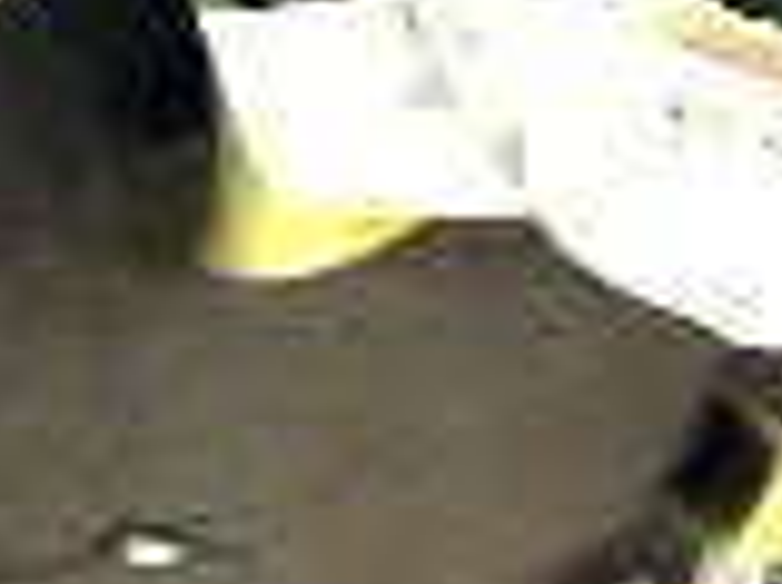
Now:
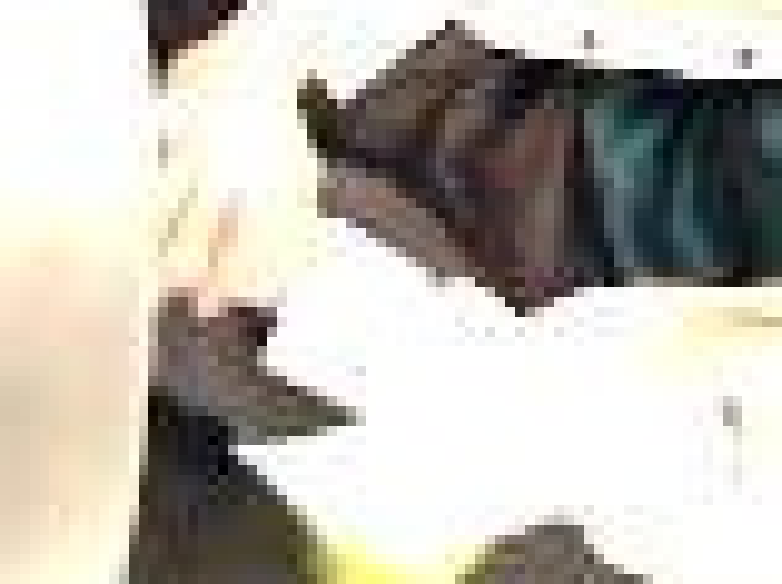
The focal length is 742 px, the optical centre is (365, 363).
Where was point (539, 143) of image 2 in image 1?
out of view
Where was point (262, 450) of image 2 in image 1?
[234, 26]
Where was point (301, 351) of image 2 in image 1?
out of view
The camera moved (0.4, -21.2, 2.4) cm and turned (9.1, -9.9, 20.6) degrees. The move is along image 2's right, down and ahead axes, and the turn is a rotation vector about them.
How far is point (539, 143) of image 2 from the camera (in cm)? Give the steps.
In image 1: out of view, so can't triangulate
Depth by eye: about 48.1 cm
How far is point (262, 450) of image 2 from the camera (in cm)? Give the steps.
In image 1: (234, 26)
Lens distortion: too large to triangulate
Depth by eye: about 58.8 cm
